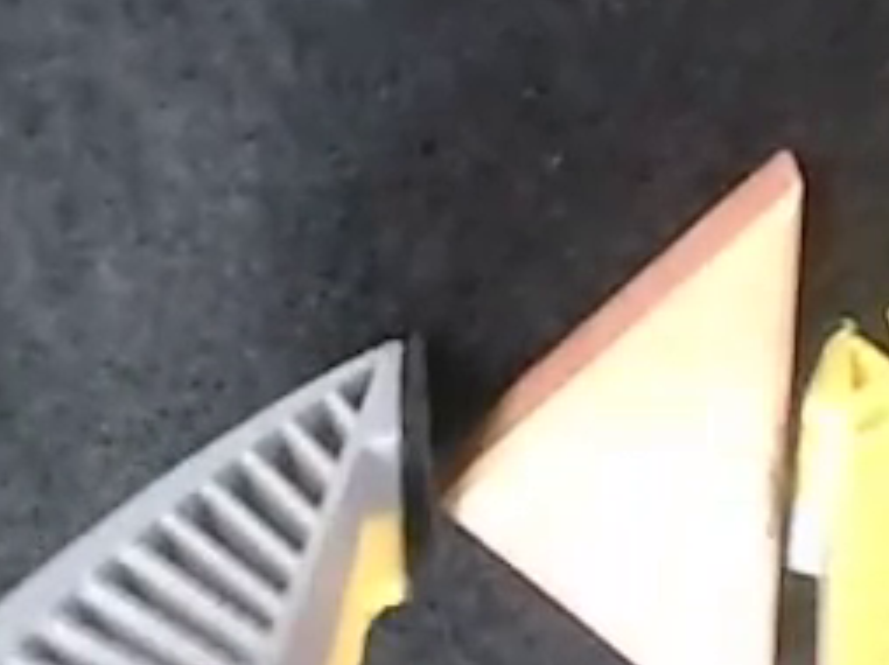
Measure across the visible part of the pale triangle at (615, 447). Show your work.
Actual span ≈ 2.1 cm
Opposite edges: (486, 437), (789, 461)
Span in pixels = √((789 - 486)² + (461 - 437)²) = 304 px
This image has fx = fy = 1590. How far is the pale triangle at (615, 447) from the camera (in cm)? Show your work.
Depth = focal length × actual span / span in pixels = 1590 × 2.1 / 304 = 11.0 cm
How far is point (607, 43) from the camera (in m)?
0.102
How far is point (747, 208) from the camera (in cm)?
10.6
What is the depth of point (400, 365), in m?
0.111
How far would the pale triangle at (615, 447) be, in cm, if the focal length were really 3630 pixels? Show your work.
Depth = focal length × actual span / span in pixels = 3630 × 2.1 / 304 = 25.1 cm
